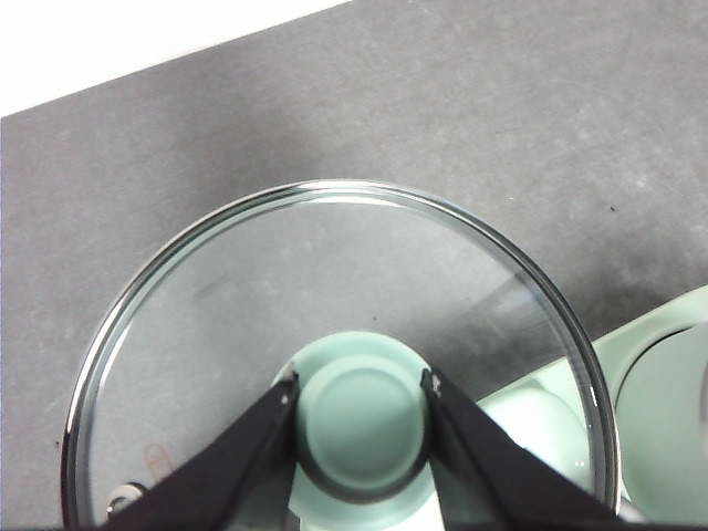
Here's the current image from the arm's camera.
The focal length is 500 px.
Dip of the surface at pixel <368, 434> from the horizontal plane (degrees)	4
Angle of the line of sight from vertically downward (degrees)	19
